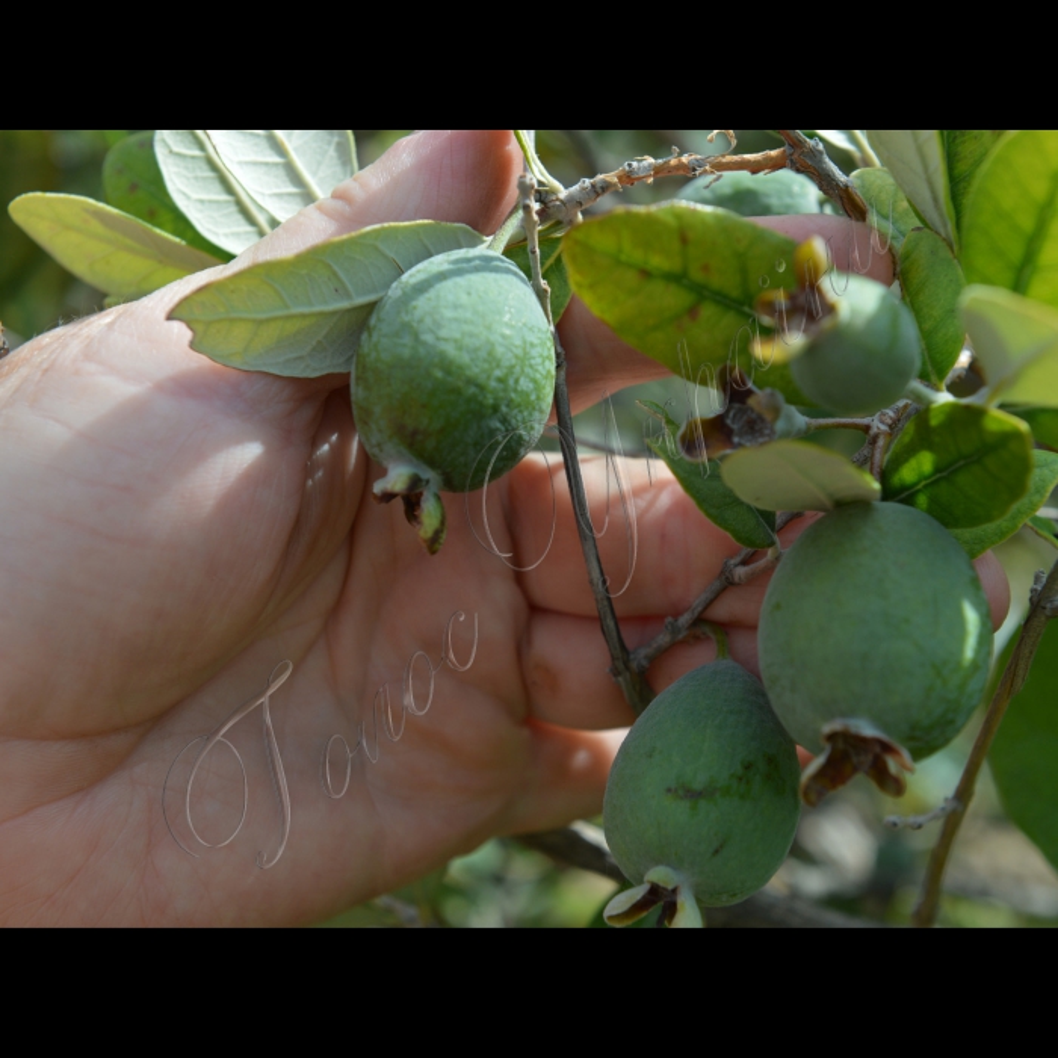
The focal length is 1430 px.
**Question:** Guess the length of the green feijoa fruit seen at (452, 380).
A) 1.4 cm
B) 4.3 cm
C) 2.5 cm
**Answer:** B)

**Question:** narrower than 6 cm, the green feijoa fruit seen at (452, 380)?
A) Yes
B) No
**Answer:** A)

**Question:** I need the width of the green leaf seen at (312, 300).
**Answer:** 1.9 cm

